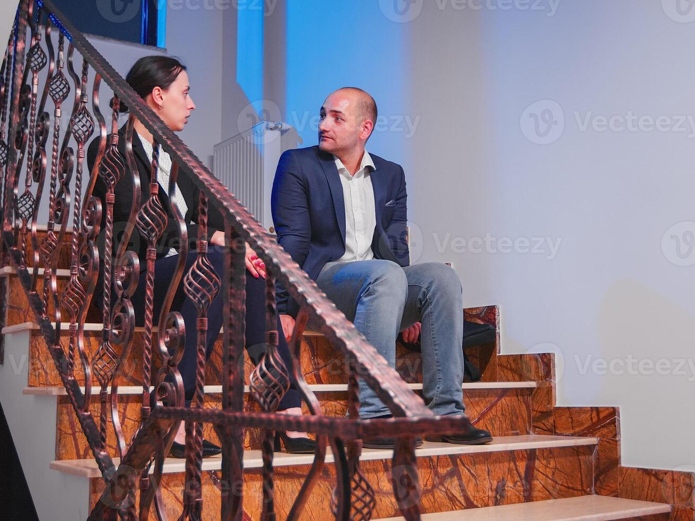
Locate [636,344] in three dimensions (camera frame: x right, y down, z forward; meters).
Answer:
(0.93, 0.27, 2.49)

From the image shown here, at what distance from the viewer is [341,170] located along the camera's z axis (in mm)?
2740

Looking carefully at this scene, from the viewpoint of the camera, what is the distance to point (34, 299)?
2000mm

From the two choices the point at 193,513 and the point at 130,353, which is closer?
the point at 193,513

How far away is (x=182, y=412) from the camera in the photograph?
137 centimetres

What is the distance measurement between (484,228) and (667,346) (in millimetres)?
957

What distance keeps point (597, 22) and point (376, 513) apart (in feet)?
6.26

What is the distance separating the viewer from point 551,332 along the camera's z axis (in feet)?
9.23

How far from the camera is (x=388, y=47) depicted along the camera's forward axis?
3.76m

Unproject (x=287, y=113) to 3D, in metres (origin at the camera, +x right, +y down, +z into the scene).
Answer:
(-0.36, -0.87, 4.63)

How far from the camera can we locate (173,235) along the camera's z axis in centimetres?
233

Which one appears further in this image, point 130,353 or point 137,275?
point 130,353

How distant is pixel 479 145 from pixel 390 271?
1.09m

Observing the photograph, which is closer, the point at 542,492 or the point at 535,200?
the point at 542,492

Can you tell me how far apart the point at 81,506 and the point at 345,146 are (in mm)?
1488

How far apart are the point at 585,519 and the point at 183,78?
5.61 feet

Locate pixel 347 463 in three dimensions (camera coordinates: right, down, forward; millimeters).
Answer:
(0, 284, 1090)

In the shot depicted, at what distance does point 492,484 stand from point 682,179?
1112 mm

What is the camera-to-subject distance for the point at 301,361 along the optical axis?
2497mm

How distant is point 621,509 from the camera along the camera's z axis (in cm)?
211

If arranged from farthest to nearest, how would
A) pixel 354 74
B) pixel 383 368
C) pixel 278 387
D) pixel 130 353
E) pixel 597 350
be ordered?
pixel 354 74
pixel 597 350
pixel 130 353
pixel 278 387
pixel 383 368

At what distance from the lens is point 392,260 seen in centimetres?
275

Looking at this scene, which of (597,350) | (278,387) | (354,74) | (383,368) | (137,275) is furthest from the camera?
(354,74)
